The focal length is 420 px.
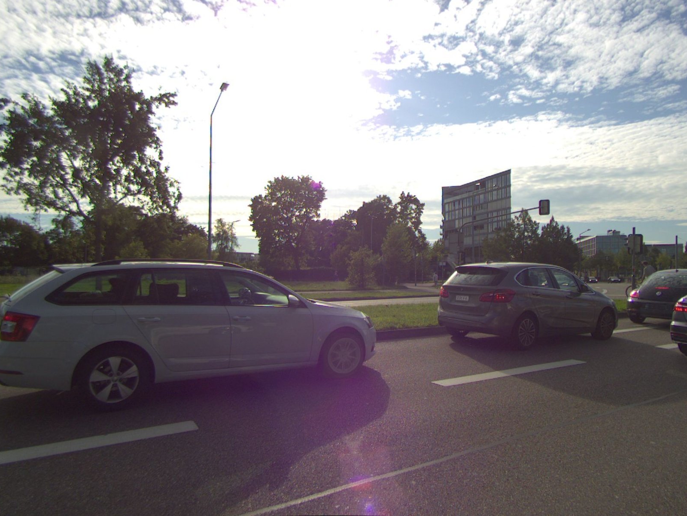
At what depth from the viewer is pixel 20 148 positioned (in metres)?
17.0

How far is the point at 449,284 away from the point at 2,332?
6.90 metres

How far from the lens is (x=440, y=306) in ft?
27.5

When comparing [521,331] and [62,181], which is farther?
[62,181]

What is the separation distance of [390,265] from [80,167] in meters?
26.8

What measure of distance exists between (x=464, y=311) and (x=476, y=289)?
0.48m

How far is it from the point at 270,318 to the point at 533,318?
5.36 m

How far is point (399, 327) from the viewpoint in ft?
29.3

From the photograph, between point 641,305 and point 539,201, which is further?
point 539,201

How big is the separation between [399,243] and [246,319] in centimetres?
4000

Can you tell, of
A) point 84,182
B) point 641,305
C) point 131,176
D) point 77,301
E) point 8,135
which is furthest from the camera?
point 131,176

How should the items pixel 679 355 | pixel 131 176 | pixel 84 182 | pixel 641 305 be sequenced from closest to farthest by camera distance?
pixel 679 355
pixel 641 305
pixel 84 182
pixel 131 176

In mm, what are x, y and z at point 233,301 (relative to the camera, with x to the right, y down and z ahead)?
(-1265, 482, 4820)

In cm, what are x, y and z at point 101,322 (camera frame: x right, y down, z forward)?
(-237, 61, 409)

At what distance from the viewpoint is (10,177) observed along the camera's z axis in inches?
754

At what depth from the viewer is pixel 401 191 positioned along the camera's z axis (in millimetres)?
78620

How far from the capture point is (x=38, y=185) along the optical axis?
64.7 feet

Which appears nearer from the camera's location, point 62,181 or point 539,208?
point 62,181

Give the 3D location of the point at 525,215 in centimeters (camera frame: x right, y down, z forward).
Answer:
(3416, -762, 7993)

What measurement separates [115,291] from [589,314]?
8819mm

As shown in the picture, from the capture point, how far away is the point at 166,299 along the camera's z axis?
505cm

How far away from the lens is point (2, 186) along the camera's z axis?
62.2 ft

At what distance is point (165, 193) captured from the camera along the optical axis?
20846mm
